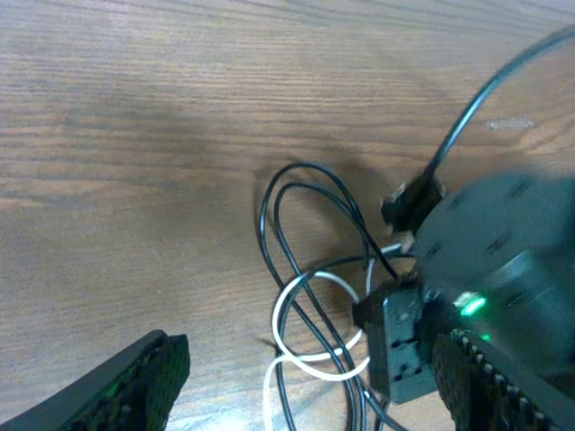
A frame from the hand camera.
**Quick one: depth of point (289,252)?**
34.6 cm

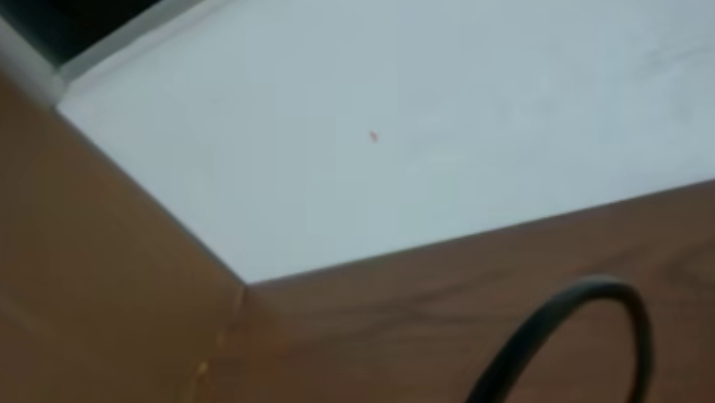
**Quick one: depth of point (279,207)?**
78.6 cm

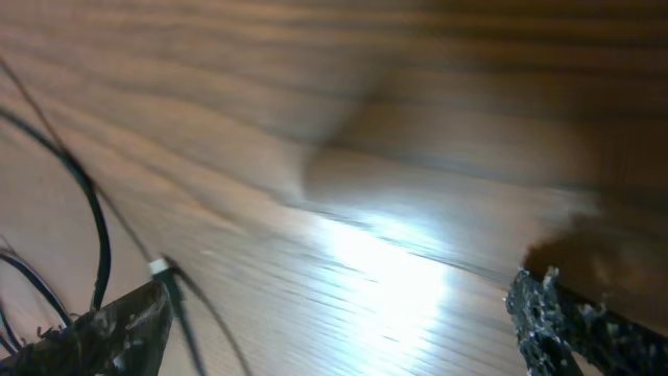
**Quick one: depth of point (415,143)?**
10.0 cm

